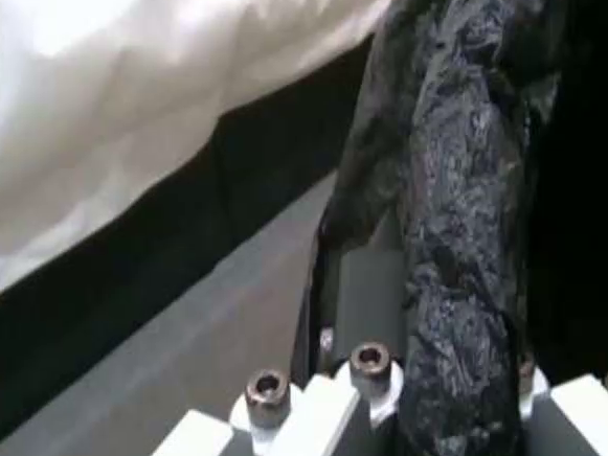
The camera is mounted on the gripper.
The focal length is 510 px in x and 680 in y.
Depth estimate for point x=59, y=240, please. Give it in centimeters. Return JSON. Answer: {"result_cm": 35.3}
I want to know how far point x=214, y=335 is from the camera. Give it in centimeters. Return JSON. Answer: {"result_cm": 46.9}
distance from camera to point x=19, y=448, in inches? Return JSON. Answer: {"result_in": 14.9}
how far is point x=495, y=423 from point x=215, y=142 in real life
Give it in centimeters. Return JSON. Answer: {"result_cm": 40.8}
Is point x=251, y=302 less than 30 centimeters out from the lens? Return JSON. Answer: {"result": false}
